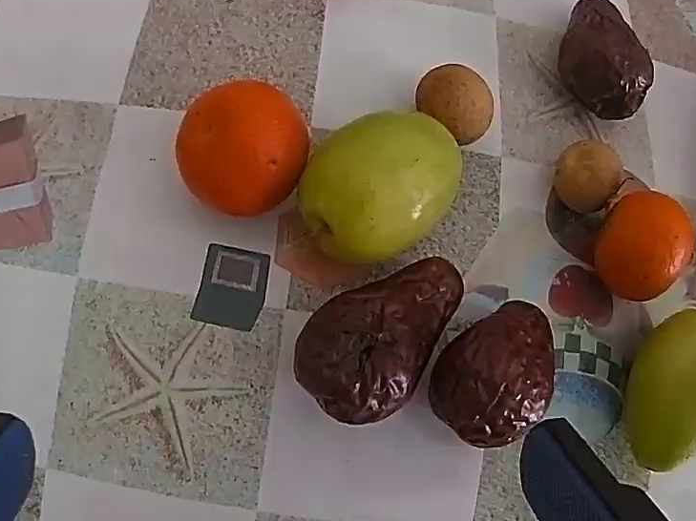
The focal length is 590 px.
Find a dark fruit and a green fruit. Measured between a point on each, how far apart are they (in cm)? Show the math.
Dark fruit: pixel (360, 356), depth ≈ 14.4 cm
Green fruit: pixel (376, 188), depth ≈ 14.9 cm
Gap in the image plane ≈ 4.3 cm
Depth gap = 14.9 - 14.4 = 0.5 cm
Straight-line distance = √(gap in the image plane² + depth gap²) = √(4.3² + 0.5²) = 4.3 cm
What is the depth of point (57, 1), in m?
0.207
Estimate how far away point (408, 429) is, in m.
0.166
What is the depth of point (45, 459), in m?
0.165
